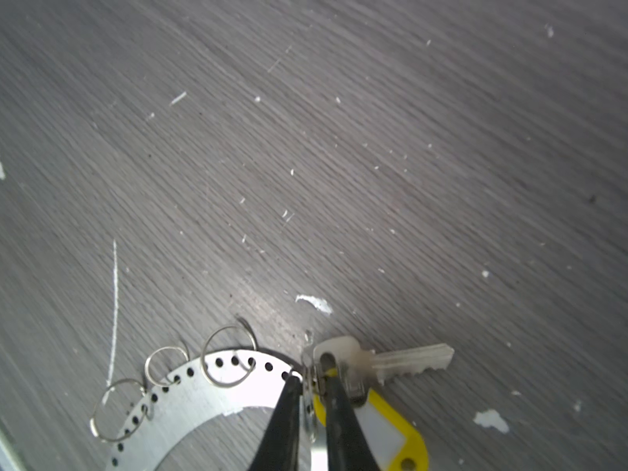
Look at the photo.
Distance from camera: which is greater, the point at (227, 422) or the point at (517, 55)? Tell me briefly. It's the point at (227, 422).
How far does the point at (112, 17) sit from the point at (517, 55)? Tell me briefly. Straight line: 19.2 cm.
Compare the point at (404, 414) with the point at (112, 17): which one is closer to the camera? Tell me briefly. The point at (404, 414), by the look of it.
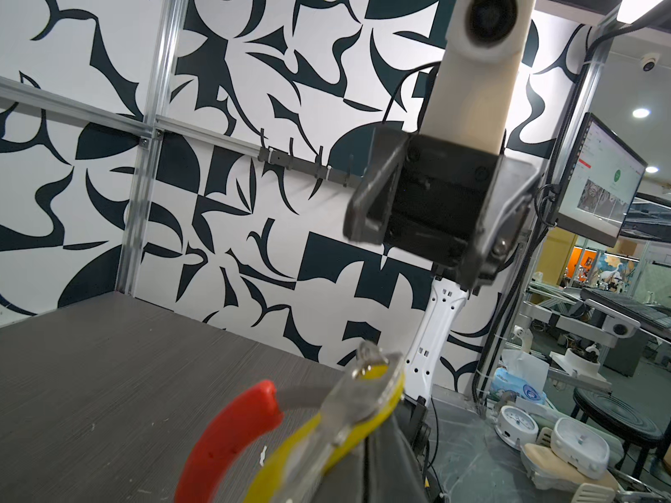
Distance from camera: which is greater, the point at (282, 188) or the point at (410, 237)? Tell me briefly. It's the point at (282, 188).
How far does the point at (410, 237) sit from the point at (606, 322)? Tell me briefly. Straight line: 73.4 cm.
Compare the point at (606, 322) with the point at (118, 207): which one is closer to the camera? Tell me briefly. The point at (606, 322), by the look of it.
